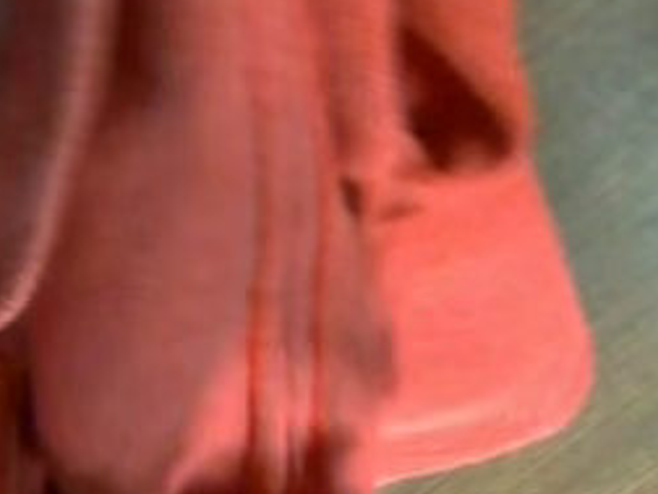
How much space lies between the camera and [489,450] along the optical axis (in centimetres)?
16.9

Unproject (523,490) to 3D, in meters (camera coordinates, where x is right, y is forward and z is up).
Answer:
(0.040, 0.177, -0.050)

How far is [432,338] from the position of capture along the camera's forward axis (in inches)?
5.78

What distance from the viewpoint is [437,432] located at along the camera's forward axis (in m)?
0.158

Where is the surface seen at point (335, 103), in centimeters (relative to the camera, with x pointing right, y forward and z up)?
(0.1, 12.1, 2.1)

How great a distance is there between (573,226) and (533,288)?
0.013 metres

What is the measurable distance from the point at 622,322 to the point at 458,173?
0.051 metres

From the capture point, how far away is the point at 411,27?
0.124 metres

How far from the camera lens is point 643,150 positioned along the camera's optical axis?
0.146m

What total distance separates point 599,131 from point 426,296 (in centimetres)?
4.1

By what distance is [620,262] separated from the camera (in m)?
0.156

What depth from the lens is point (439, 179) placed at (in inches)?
5.30

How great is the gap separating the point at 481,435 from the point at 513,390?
11 mm

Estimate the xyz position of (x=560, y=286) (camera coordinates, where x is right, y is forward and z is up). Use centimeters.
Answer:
(4.2, 15.5, -0.7)

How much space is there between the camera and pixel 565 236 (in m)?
0.152

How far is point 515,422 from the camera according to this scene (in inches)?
6.48
